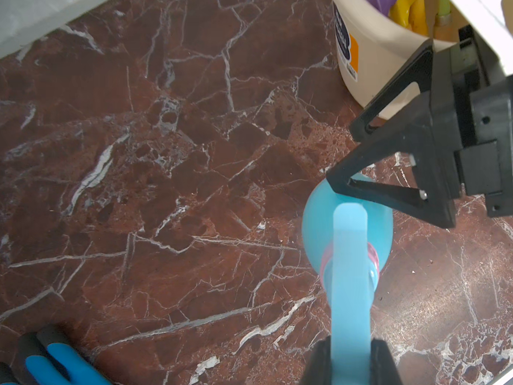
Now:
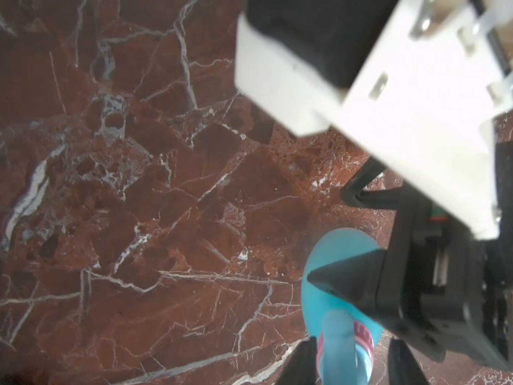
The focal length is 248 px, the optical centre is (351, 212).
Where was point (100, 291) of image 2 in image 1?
[141, 251]
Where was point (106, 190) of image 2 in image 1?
[156, 169]
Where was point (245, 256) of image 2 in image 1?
[263, 226]
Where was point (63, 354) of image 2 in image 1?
[104, 305]
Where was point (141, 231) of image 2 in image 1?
[181, 203]
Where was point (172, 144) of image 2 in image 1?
[212, 136]
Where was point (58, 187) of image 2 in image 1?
[119, 166]
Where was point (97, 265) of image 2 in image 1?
[142, 229]
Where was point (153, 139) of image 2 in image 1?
[198, 132]
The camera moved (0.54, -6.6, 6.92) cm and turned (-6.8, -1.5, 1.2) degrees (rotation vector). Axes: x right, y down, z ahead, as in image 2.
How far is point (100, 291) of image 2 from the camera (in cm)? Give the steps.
Match in image 1: (141, 251)
Lens distortion: small
With the camera's turn undone = (141, 251) rotated by (6.8, 1.5, -1.2) degrees = (155, 225)
Shift in y = 225 - 291 = -66 px
Pixels from centre = 225 - 212 = 13 px
Depth = (focal length · move down - pixels from centre · move ahead) / shift = (248 · (-6.6) - 13 · 6.92) / (-66) = (-1636.8 - 89.96) / (-66) = -1726.76 / (-66) = 26.2 cm
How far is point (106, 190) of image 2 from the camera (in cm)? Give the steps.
Match in image 1: (156, 169)
Lens distortion: small
With the camera's turn undone = (156, 169) rotated by (6.8, 1.5, -1.2) degrees = (160, 143)
Shift in x = 160 - 106 = 54 px
Pixels from centre = 160 - 351 = -191 px
Depth = (focal length · move right - pixels from centre · move ahead) / shift = (248 · 0.54 - (-191) · 6.92) / 54 = (133.92 - (-1321.72)) / 54 = 1455.64 / 54 = 27.0 cm
